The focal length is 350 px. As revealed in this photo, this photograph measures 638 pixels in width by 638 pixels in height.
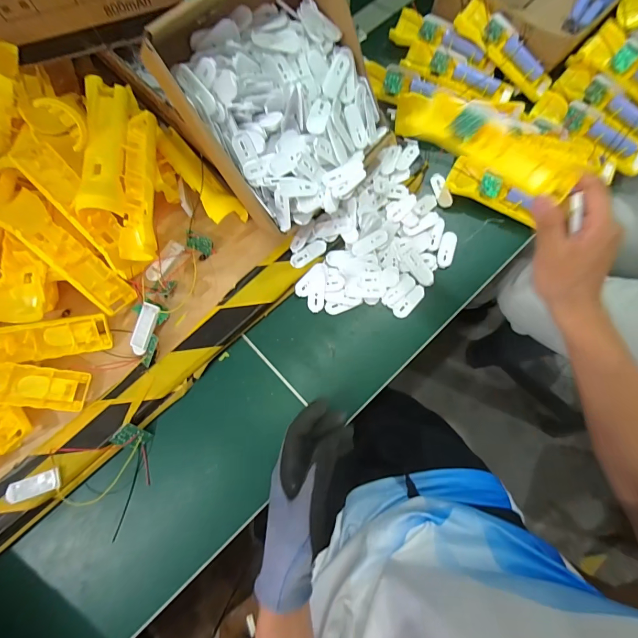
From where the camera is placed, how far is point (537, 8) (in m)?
0.575

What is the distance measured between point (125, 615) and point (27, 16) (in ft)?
2.093

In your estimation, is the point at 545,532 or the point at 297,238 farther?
the point at 545,532

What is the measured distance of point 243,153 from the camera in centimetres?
36.5

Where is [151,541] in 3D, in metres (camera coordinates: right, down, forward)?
(-0.180, 0.240, 0.377)

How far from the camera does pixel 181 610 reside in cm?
56.2

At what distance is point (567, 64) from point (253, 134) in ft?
1.634

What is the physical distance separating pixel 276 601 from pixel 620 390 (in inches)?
14.80

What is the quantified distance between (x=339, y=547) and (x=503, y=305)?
440 mm

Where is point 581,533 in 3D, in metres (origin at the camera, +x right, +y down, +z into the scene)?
(0.751, 0.613, 1.001)

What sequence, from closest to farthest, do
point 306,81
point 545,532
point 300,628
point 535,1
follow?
1. point 300,628
2. point 306,81
3. point 535,1
4. point 545,532

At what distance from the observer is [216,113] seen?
1.127ft

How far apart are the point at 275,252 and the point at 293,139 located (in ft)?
0.423

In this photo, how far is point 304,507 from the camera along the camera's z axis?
11.76 inches

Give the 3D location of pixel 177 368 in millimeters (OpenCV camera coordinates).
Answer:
(-162, 57, 402)

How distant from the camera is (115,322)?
421 millimetres

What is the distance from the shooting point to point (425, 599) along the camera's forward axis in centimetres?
29.6

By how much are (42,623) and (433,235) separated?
59.8 centimetres

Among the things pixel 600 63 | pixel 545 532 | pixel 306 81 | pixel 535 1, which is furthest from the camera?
pixel 545 532

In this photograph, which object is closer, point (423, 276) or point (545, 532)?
point (423, 276)

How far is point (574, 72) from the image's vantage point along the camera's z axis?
0.509 metres

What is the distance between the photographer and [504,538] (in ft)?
1.239

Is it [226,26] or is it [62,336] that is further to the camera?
[62,336]
